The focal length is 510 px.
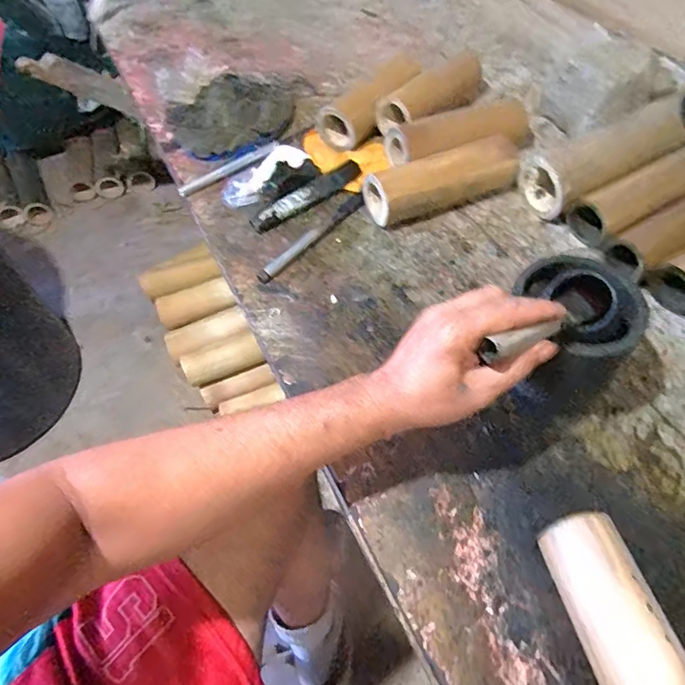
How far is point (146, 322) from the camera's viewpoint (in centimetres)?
118.8

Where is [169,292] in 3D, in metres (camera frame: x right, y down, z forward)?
(-0.392, -0.113, 1.144)

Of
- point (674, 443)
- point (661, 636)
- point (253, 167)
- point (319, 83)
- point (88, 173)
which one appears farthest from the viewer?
point (88, 173)

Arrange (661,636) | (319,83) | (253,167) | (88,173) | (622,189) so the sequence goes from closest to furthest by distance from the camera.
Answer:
(661,636), (622,189), (253,167), (319,83), (88,173)

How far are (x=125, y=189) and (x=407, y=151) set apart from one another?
110.2 centimetres

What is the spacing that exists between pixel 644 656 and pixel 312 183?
543 millimetres

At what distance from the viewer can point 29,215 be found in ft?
4.536

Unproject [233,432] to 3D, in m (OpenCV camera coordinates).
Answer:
(-0.075, 0.062, 0.350)

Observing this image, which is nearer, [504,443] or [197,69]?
[504,443]

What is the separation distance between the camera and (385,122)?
639 millimetres

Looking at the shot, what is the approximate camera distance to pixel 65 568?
279mm

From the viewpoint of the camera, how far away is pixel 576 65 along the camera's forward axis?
610 millimetres

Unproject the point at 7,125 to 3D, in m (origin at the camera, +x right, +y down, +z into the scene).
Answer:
(-0.921, -0.598, 1.393)

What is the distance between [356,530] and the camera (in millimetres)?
410

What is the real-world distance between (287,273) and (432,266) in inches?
6.32

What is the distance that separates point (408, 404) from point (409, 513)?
11.4cm

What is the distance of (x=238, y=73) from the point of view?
77.0 cm

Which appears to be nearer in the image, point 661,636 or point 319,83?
point 661,636

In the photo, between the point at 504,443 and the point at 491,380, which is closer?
the point at 491,380

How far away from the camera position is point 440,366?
1.110 ft

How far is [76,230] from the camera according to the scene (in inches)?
55.52

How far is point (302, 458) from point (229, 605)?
0.191 m

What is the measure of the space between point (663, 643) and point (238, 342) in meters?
0.839
